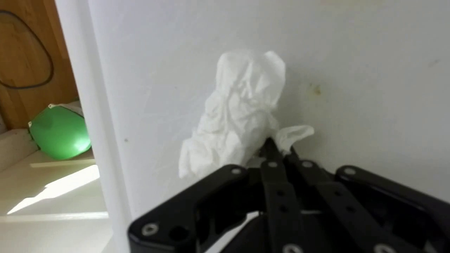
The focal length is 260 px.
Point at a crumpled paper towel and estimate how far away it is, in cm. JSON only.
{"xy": [237, 119], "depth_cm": 14.8}
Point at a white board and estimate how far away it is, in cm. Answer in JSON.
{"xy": [369, 119], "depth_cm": 16.6}
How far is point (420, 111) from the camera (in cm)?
16.1
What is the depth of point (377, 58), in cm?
15.1
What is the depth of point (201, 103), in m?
0.172
